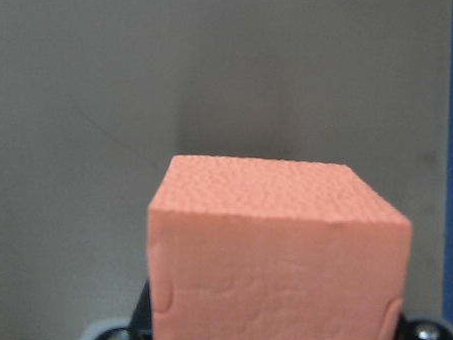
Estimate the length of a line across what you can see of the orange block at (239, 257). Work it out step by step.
Actual size ~ 6.3 cm
Edges: (148, 257), (408, 257)
Apparent size = 408 - 148 = 260 px
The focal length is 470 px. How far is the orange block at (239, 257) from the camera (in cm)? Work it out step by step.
Depth = focal length * actual size / apparent size = 470 * 6.3 / 260 = 11.4 cm
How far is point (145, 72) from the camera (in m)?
0.180
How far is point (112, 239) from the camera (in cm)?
18.6
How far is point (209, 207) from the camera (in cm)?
11.6
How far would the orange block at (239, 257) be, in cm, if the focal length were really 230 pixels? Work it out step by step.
Depth = focal length * actual size / apparent size = 230 * 6.3 / 260 = 5.6 cm
